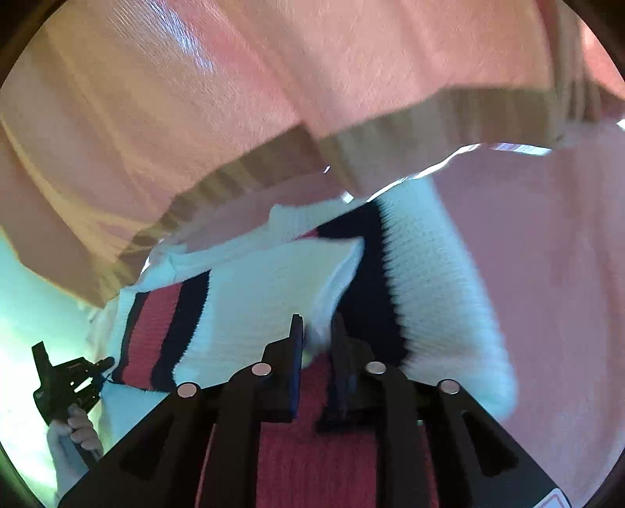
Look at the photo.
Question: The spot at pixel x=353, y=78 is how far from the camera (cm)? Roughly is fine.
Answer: 14

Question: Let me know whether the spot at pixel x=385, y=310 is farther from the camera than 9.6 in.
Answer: No

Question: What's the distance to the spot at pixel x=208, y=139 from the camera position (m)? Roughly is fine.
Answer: 0.23

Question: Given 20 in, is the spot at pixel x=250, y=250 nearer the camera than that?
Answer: Yes

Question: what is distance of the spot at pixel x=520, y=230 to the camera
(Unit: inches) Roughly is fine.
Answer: 5

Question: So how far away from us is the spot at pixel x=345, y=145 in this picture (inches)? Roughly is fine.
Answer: 7

